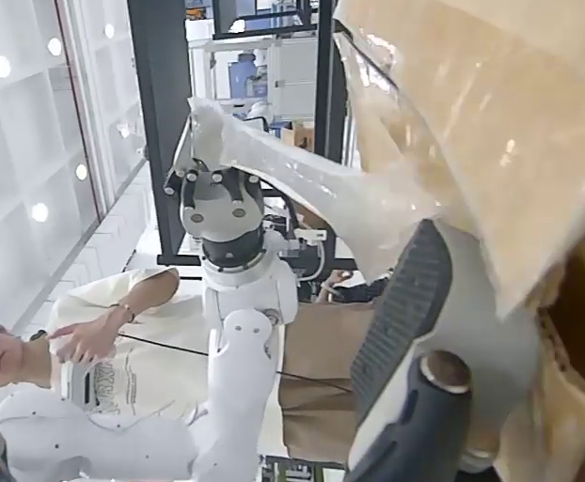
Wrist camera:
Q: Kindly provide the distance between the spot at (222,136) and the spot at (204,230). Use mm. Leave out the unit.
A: 98
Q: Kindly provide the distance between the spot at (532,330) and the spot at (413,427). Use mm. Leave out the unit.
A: 29
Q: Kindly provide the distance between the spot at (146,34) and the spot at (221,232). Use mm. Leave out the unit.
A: 485
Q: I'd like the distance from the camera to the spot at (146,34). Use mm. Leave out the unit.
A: 711
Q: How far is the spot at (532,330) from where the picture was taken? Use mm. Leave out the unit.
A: 87
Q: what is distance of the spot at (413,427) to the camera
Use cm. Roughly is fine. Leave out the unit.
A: 7
